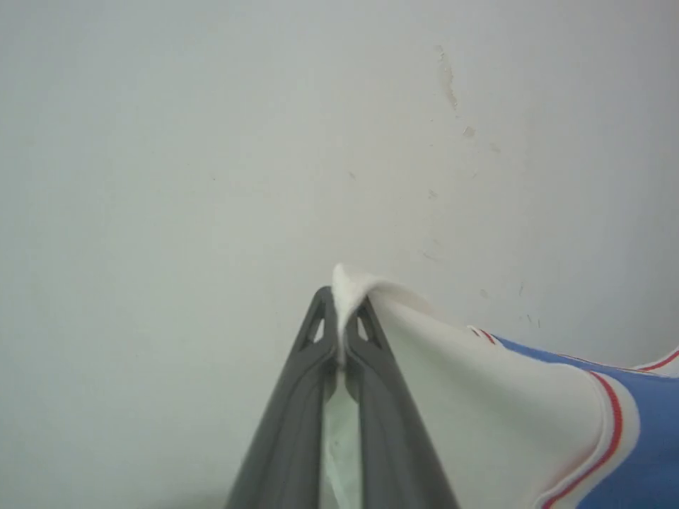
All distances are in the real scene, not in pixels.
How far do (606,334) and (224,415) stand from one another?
63.7 centimetres

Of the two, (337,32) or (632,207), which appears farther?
(632,207)

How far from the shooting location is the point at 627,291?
0.547 metres

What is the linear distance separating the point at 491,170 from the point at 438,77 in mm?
156

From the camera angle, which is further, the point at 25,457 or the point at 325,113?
the point at 25,457

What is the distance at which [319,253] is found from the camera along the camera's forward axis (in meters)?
0.518

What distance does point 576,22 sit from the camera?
0.475 metres

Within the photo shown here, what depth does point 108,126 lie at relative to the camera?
475 mm

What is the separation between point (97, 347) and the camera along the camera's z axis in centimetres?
52.8

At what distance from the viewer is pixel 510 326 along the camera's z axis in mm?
548

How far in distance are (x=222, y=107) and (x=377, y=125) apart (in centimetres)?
21.6

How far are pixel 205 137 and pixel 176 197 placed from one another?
94mm

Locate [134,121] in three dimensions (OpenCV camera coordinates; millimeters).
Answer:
(-281, -182, 476)

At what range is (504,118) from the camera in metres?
0.500

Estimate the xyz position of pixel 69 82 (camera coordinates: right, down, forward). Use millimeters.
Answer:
(-367, -234, 463)

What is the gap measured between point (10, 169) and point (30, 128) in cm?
6.5

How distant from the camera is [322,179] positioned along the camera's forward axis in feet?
1.646

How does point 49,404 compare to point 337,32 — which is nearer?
point 337,32

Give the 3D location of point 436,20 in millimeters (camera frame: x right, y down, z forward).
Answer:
(135, -328, 470)

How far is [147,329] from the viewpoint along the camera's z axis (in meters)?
0.526

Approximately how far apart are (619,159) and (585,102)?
105mm
